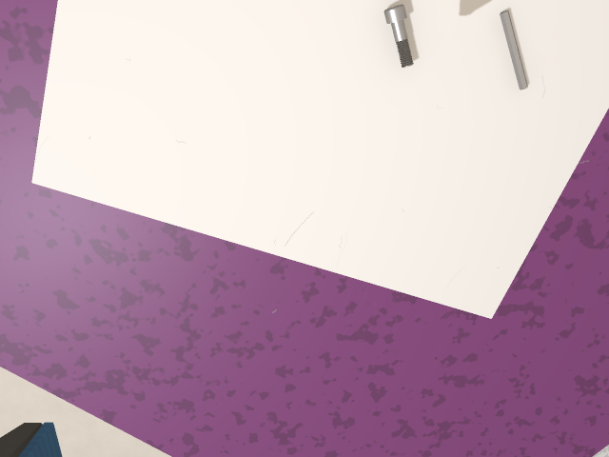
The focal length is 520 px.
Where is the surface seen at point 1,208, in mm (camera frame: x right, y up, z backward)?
(-153, 10, -274)

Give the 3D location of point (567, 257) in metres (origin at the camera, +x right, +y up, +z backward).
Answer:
(0.148, -0.016, -0.283)

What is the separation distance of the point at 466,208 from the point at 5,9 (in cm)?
23.5

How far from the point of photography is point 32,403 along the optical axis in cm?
143.6

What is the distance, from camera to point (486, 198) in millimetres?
269

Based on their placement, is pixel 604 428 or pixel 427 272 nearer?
pixel 427 272

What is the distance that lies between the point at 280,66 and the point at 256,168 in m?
0.05

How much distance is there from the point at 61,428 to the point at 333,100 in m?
1.52

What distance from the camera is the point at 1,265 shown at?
11.30 inches

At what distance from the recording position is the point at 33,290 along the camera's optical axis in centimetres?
29.3

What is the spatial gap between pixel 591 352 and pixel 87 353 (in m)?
0.30

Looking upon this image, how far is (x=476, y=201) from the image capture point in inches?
10.60

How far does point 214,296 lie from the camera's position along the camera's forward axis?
294 millimetres

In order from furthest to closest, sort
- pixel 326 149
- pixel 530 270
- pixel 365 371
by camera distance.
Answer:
pixel 365 371 → pixel 530 270 → pixel 326 149

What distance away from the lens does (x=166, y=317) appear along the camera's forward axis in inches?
11.80

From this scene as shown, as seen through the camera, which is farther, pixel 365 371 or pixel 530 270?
pixel 365 371

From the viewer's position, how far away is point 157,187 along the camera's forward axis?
0.879ft
